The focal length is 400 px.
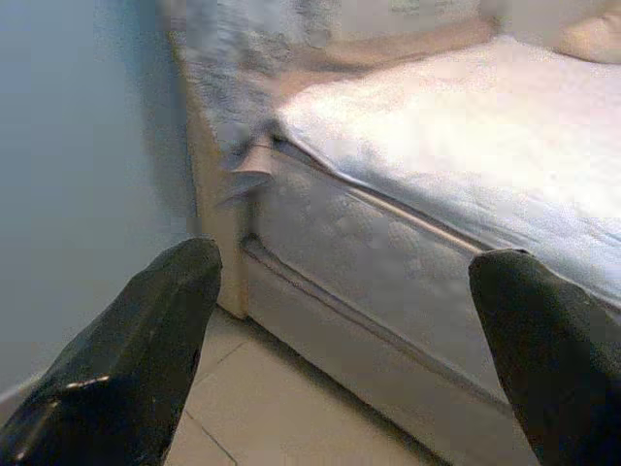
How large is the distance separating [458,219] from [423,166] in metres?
0.096

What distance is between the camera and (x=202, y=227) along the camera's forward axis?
2.996 feet

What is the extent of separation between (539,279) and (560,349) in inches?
0.63

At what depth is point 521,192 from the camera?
531 mm

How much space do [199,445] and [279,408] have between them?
0.177m

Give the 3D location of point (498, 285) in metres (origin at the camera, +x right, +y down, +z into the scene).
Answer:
(0.041, 0.012, 0.087)

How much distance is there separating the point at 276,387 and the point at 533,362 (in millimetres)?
892

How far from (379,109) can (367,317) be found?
1.231 ft

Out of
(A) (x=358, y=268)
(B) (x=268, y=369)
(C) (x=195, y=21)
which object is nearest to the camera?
(C) (x=195, y=21)

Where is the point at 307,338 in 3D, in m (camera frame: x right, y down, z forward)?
(-0.016, 0.235, 0.873)

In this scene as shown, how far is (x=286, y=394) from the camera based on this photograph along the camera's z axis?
2.901ft

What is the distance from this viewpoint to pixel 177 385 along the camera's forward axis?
7.4 cm

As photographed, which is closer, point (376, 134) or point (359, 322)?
point (376, 134)

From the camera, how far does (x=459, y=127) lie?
65.5cm

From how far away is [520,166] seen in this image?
56.6 centimetres

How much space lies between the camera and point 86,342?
61 mm

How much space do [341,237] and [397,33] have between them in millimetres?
619

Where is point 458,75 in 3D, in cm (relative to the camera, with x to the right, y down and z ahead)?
(33.1, -36.0, 90.4)

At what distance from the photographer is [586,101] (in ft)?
2.701

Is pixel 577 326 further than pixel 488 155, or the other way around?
pixel 488 155

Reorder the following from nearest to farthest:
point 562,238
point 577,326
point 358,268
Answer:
point 577,326 < point 562,238 < point 358,268

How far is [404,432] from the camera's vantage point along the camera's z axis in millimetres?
845

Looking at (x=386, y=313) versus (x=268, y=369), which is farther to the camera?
(x=268, y=369)
